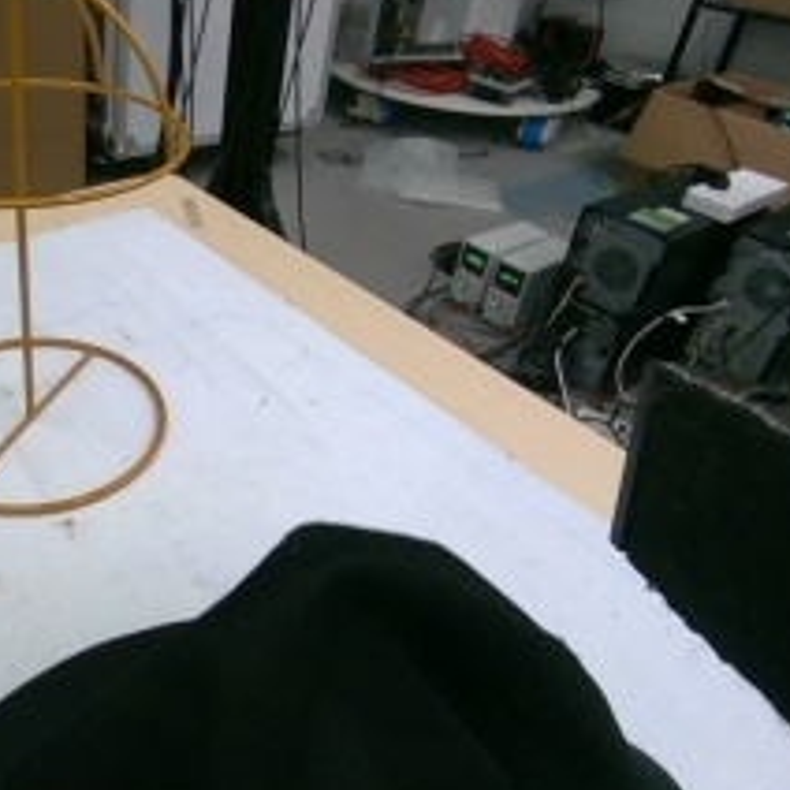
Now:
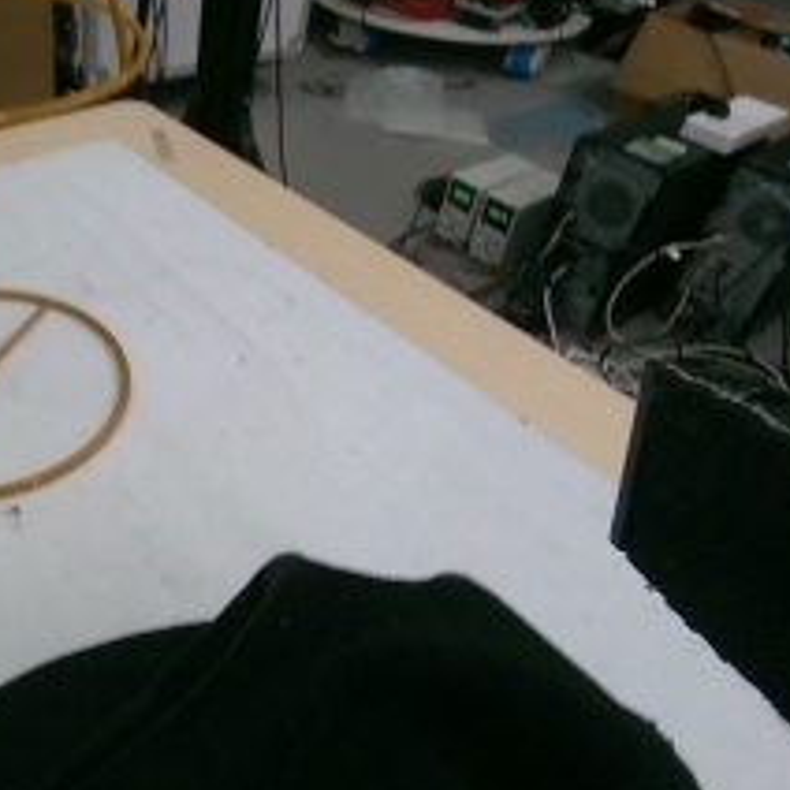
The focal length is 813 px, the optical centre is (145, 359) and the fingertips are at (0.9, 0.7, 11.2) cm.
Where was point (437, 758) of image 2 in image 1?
[403, 660]
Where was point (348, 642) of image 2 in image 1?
[337, 568]
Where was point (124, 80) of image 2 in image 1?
[168, 167]
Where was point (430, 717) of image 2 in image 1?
[397, 627]
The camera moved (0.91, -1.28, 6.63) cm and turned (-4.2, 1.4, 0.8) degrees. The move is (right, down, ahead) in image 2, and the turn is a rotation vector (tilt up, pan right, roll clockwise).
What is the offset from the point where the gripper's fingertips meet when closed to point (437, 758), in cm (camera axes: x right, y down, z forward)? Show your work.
Same point in image 1: (403, 660)
Lens distortion: small
Without the rotation = (403, 660) rotated by (4.2, -1.4, -0.8) degrees = (379, 589)
Disparity in y = 589 − 758 = -169 px
Pixels from centre = 589 − 359 = 230 px
Depth = (focal length × move down − pixels from centre × move ahead) / disparity = (813 × (-1.28) − 230 × 6.63) / (-169) = (-1040.64 − 1524.9) / (-169) = -2565.54 / (-169) = 15.2 cm
Right of the camera = (x − centre x) × depth / focal length = (437 − 145) × 15.2 / 813 = 5.5 cm
Down from the camera = (y − centre y) × depth / focal length = (758 − 359) × 15.2 / 813 = 7.5 cm
From the fingertips = (right, down, depth) − fingertips = (5.5, 7.5, 15.2) − (0.9, 0.7, 11.2) = (4.6, 6.8, 4.0) cm
Between the fingers? no
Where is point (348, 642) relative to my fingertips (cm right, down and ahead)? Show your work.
Same point in image 1: (337, 568)
Lens distortion: small
Without the rotation = (337, 568) rotated by (4.2, -1.4, -0.8) degrees = (316, 502)
Disparity in y = 502 − 642 = -140 px
Pixels from centre = 502 − 359 = 143 px
Depth = (focal length × move down − pixels from centre × move ahead) / disparity = (813 × (-1.28) − 143 × 6.63) / (-140) = (-1040.64 − 948.09) / (-140) = -1988.73 / (-140) = 14.2 cm
Right of the camera = (x − centre x) × depth / focal length = (348 − 145) × 14.2 / 813 = 3.5 cm
Down from the camera = (y − centre y) × depth / focal length = (642 − 359) × 14.2 / 813 = 4.9 cm
From the fingertips = (right, down, depth) − fingertips = (3.5, 4.9, 14.2) − (0.9, 0.7, 11.2) = (2.6, 4.2, 3.0) cm
Between the fingers? no
